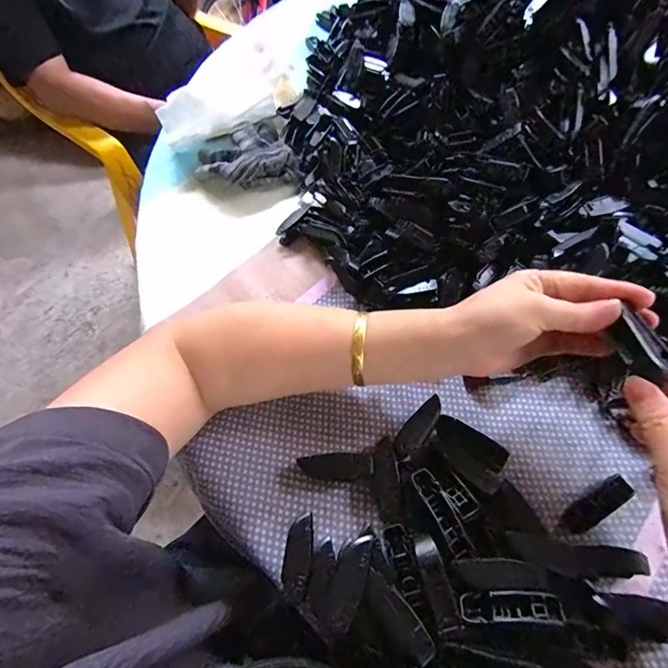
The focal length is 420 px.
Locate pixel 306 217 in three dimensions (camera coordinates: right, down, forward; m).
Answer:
(-0.027, -0.115, 0.418)

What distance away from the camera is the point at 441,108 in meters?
0.44

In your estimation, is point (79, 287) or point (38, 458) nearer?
point (38, 458)

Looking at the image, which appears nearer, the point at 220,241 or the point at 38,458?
the point at 38,458

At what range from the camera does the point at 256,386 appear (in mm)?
305

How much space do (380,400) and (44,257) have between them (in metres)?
1.66

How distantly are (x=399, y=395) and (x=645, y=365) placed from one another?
0.17m

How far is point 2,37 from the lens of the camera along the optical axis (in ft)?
3.15

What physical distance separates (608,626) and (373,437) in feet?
0.59

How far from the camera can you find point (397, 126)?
45.5 centimetres

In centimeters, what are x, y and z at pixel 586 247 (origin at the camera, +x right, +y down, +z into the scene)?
(20.6, -7.0, 34.4)

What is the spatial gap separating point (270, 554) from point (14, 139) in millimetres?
2678

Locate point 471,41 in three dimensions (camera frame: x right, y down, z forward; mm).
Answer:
(142, -301, 436)

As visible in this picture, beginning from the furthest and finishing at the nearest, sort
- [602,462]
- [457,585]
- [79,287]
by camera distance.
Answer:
[79,287], [602,462], [457,585]

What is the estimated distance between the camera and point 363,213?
1.314 feet

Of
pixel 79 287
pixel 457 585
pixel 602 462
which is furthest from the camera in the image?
pixel 79 287

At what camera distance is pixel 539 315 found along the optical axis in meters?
0.27

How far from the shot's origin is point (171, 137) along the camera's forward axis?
0.50 metres

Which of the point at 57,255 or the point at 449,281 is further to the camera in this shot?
the point at 57,255

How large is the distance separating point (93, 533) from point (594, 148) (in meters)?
0.46

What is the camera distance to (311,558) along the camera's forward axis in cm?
27.9

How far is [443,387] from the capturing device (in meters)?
0.35

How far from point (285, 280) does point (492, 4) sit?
1.162 feet
